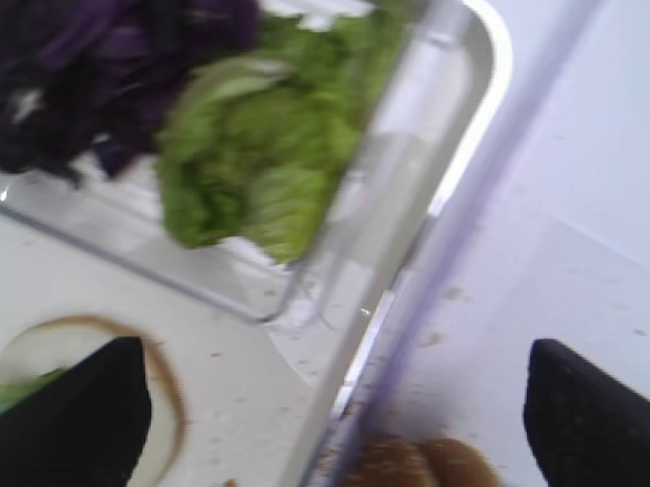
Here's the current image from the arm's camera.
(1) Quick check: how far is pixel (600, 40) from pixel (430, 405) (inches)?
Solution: 6.9
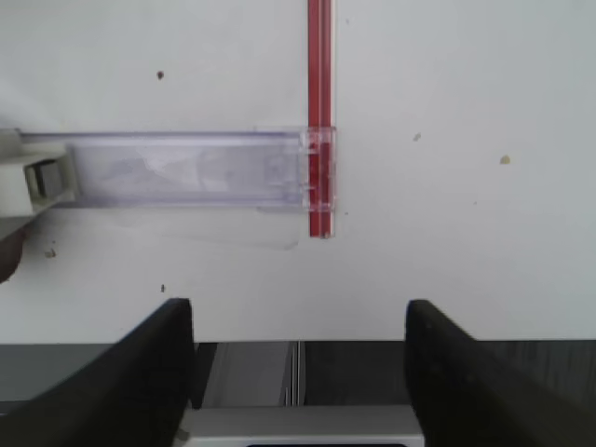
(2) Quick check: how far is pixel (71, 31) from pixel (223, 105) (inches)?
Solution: 2.8
